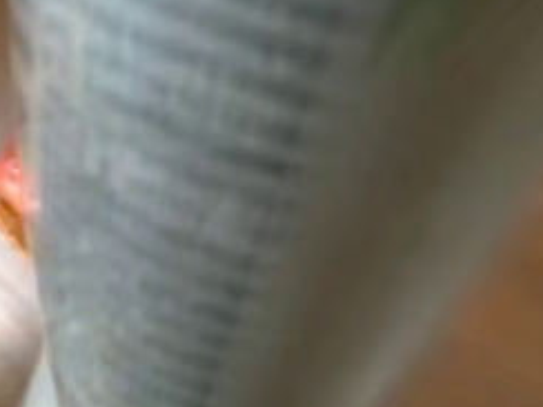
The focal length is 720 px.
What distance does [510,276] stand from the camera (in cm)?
32.8

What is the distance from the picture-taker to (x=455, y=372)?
0.333 meters

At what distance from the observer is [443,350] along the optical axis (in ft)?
1.103

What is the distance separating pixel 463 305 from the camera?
0.335 metres

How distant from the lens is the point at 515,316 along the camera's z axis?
12.85 inches
